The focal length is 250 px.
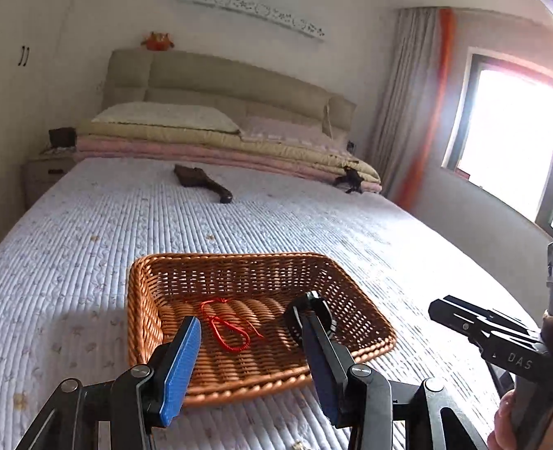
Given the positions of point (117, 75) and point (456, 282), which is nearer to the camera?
point (456, 282)

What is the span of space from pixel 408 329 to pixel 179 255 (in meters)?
0.394

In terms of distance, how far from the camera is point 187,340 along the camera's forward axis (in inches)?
3.73

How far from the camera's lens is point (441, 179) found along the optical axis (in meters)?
1.741

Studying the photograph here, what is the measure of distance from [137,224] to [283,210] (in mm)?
418

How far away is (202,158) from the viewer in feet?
3.513

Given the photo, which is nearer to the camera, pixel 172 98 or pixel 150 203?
pixel 150 203

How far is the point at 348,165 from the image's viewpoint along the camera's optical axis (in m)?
1.452

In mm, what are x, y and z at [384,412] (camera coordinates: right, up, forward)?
(34, -53, 54)

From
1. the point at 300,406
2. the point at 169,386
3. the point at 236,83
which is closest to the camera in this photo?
the point at 169,386

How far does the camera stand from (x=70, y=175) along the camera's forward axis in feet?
2.010

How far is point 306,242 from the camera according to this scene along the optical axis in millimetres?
584

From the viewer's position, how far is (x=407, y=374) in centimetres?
28.2

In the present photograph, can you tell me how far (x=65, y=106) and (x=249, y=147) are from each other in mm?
1400

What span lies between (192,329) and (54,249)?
38.9cm

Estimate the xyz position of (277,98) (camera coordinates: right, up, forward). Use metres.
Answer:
(0.021, 0.910, 1.672)

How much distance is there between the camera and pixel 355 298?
1.075 ft

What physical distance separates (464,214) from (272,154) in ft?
4.958

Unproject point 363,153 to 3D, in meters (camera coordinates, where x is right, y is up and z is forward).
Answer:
(0.868, 0.723, 2.353)

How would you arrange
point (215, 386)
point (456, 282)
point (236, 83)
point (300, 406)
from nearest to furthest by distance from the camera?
point (215, 386)
point (300, 406)
point (456, 282)
point (236, 83)

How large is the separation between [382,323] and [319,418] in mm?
139

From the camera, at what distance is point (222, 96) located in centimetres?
150.9

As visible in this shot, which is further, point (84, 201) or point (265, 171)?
point (265, 171)
